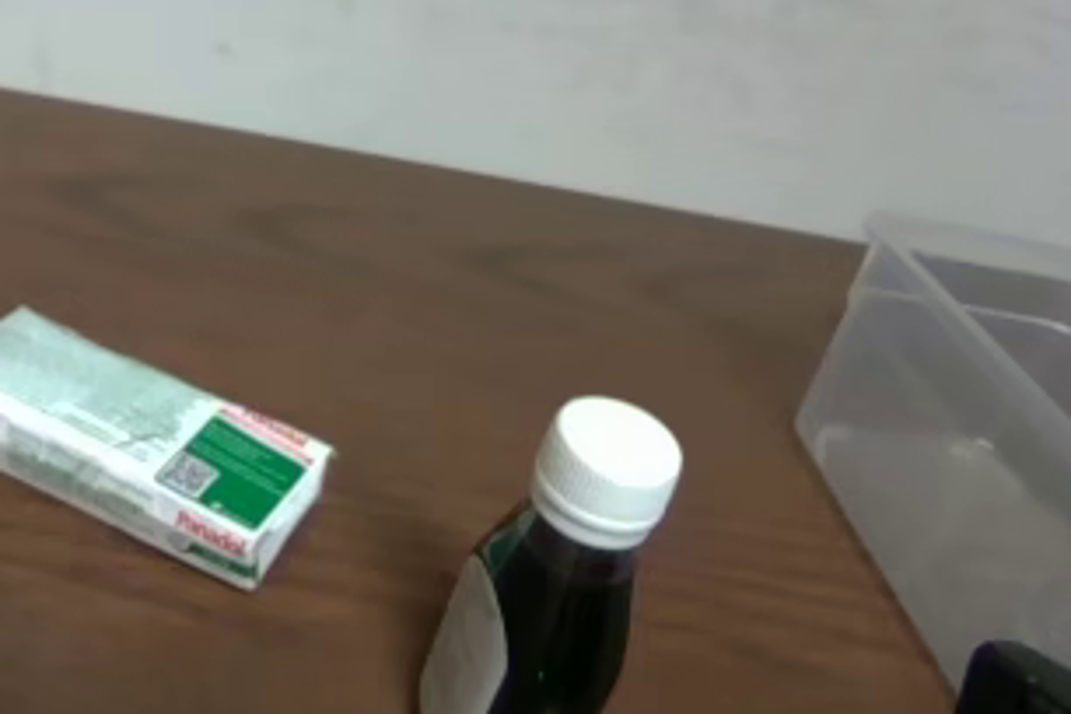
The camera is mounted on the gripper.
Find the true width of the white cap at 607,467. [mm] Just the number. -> 29
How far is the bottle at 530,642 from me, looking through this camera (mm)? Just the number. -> 261
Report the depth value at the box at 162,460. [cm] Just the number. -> 33.6
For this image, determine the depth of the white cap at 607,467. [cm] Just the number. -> 24.3
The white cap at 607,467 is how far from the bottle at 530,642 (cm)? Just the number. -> 4.8
